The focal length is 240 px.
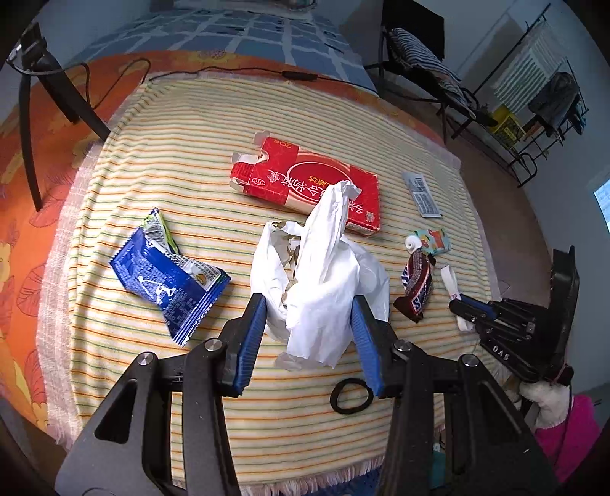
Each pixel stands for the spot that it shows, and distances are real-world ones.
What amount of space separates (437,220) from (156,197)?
13.84 inches

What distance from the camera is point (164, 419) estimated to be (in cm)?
4.8

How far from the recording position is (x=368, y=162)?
0.29m

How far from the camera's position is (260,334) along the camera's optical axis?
97 mm

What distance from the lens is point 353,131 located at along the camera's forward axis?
1.021ft

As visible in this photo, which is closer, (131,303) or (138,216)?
(131,303)

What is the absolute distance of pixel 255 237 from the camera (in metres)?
0.20

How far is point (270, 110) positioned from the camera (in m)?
0.27

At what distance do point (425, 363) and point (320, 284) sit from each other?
0.207ft

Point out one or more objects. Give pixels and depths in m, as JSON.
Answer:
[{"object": "red box", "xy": [305, 183], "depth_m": 0.212}, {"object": "striped cloth", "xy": [190, 171], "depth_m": 0.198}, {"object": "crumpled white plastic bag", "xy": [324, 275], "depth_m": 0.117}, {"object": "blue wrapper", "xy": [167, 282], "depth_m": 0.136}]

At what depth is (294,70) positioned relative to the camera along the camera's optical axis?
0.38m

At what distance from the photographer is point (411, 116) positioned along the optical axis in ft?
1.65

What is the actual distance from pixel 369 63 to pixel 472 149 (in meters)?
1.08

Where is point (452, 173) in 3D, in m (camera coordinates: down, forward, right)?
(-0.143, 0.407, 0.304)

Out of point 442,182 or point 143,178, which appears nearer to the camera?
point 143,178

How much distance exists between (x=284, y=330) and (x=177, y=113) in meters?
0.27

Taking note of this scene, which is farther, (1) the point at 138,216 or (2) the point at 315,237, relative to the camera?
(1) the point at 138,216

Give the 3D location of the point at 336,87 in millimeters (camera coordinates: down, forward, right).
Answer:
(-313, 401, 60)
